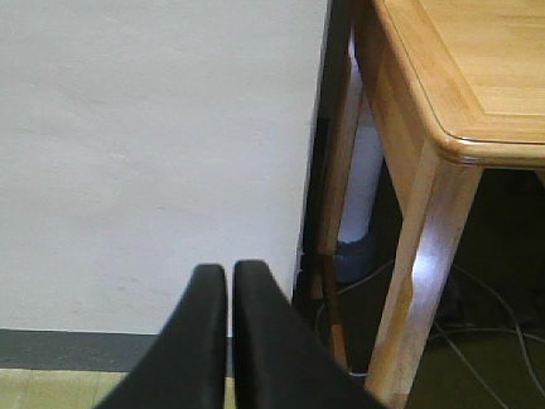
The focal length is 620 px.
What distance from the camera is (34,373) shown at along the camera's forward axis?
1.15m

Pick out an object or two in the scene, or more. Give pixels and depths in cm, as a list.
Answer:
- desk leg (425, 253): 59.9 cm
- bare wall (67, 87): 78.1 cm

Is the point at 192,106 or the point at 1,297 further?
the point at 1,297

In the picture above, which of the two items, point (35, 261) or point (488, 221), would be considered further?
point (488, 221)

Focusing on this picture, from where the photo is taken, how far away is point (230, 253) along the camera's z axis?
0.99 metres

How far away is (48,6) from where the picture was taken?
709mm

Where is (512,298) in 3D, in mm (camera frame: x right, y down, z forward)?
(512, 198, 1415)

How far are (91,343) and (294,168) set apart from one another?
0.52 meters

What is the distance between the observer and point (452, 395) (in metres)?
1.23

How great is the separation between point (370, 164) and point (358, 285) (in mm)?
306

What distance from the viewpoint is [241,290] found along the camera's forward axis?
105 mm

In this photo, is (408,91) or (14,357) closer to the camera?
(408,91)

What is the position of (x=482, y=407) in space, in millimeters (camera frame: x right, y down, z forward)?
(377, 363, 1211)

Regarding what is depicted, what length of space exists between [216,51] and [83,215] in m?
0.34

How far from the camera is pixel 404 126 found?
0.62 metres

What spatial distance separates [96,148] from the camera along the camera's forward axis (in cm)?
84.6

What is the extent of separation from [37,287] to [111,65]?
448mm

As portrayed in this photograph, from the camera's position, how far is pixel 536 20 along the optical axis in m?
0.68
